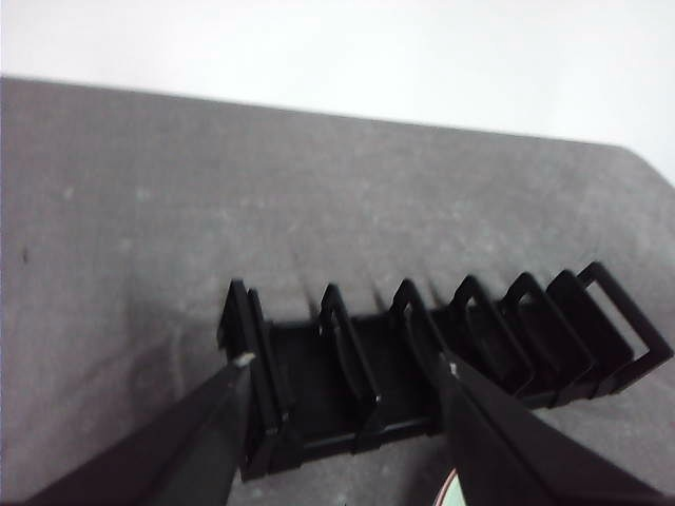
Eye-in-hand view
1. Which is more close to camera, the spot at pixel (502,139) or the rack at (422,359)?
The rack at (422,359)
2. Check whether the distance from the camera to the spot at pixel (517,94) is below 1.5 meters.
Yep
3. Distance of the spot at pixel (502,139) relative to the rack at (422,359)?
558 millimeters
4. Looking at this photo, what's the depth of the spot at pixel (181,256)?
446 millimeters
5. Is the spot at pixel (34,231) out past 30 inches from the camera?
Nope
